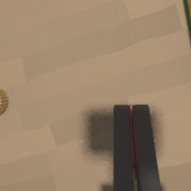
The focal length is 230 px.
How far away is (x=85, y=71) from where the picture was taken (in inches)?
6.72

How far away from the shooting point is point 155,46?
6.39 inches

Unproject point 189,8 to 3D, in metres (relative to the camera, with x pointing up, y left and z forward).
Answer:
(0.058, -0.062, 0.150)

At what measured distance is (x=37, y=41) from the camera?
0.18m

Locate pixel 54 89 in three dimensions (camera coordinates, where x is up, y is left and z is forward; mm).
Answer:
(5, 30, 175)

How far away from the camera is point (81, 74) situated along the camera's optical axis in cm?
17.1

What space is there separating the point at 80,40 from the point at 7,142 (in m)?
0.09

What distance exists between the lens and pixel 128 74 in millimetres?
166

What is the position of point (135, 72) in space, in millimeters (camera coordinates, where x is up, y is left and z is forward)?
(16, -29, 165)

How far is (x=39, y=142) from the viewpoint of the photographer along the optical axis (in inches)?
6.96

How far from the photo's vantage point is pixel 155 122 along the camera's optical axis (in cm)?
16.2

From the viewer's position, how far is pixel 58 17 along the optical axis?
0.17 meters

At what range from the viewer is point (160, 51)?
162 millimetres
